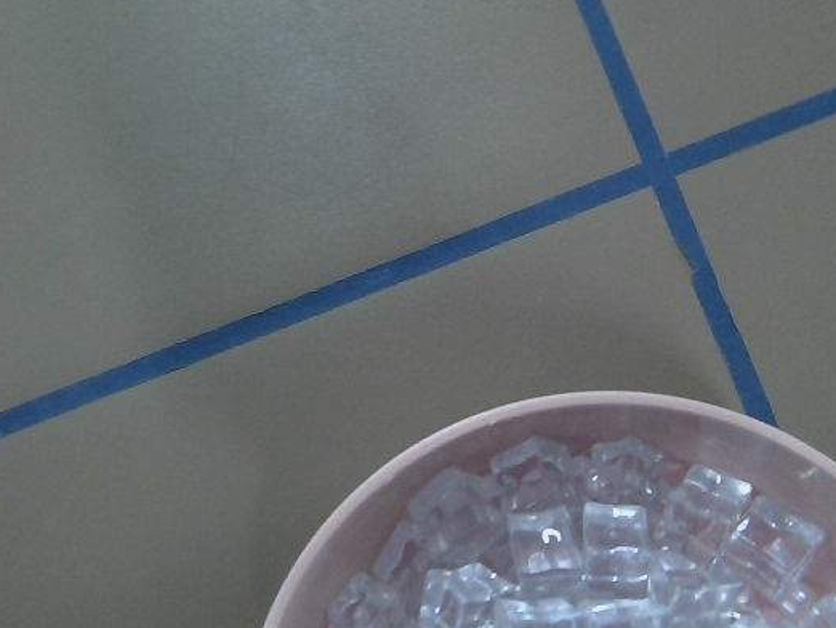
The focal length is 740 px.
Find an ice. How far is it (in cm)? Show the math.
Location: (545, 551)
Endpoints: (536, 512), (556, 593)
Size in pixels = √((556 − 536)² + (593 − 512)²) = 83 px
Physical size ≈ 2.6 cm
Distance = focal length × physical size / size in pixels = 740 × 2.6 / 83 = 23.2 cm
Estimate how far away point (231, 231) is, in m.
0.305
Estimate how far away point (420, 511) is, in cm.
24.9
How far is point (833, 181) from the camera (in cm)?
29.7
